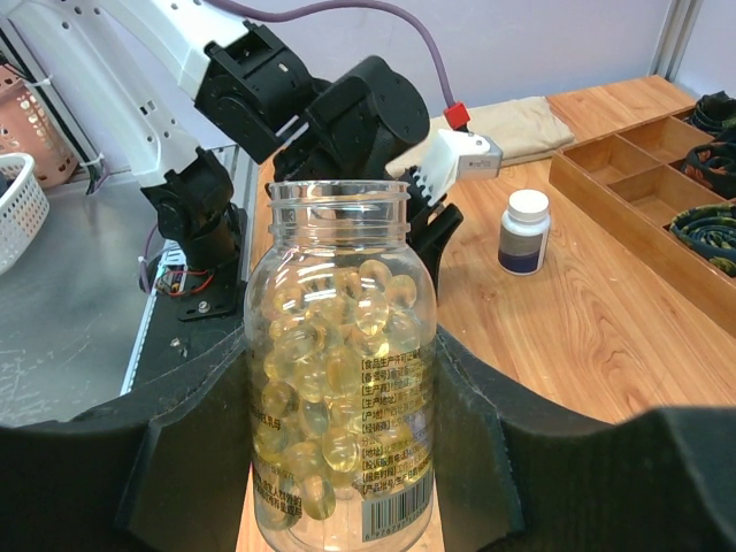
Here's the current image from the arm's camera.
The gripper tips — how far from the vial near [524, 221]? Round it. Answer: 0.35 m
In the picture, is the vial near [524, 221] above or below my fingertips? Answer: above
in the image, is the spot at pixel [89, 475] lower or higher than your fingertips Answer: lower
